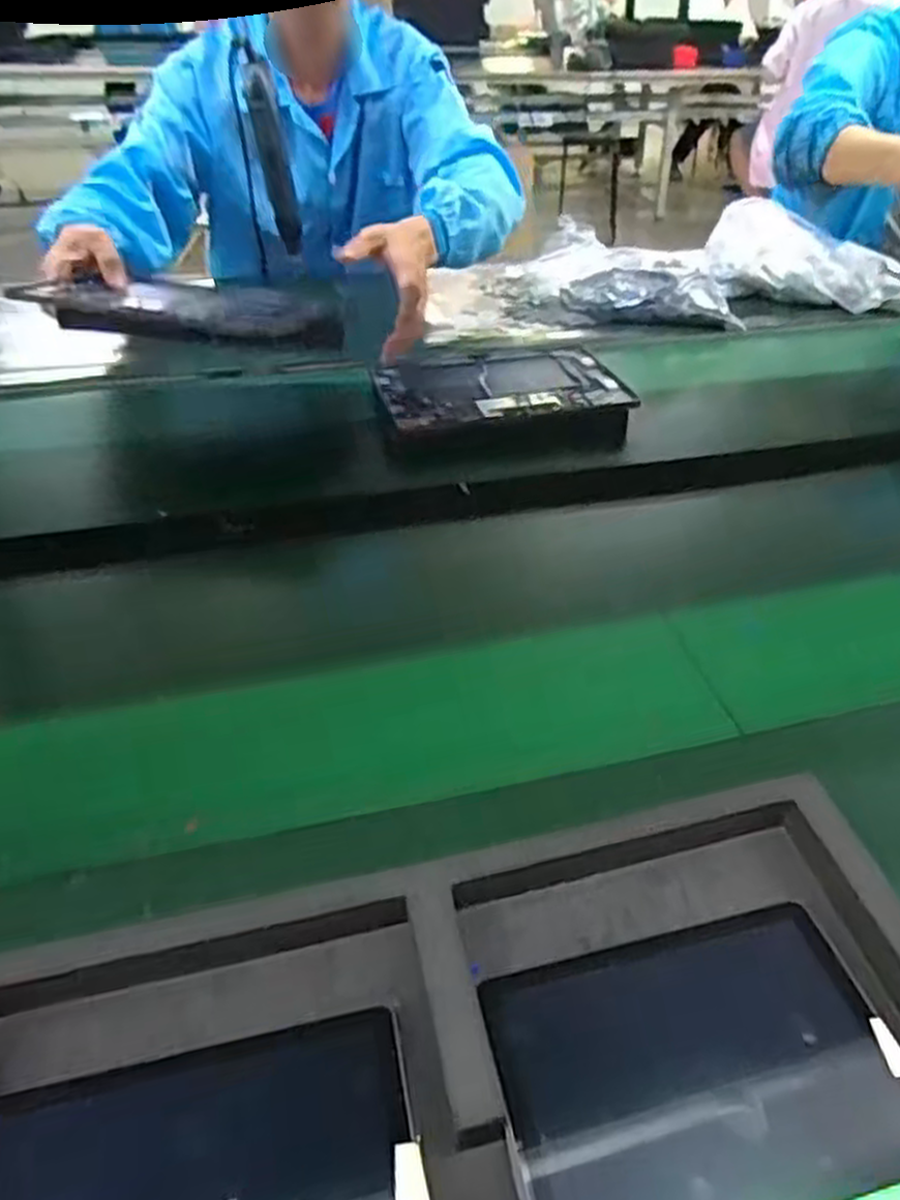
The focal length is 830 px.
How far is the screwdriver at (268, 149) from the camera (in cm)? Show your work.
Edges: (249, 47), (291, 256)
Physical span across the view ~ 23.9 cm
Span in pixels = sqrt((291 - 249)**2 + (256 - 47)**2) = 213 px
Distance = focal length * physical span / span in pixels = 830 * 23.9 / 213 = 93.1 cm
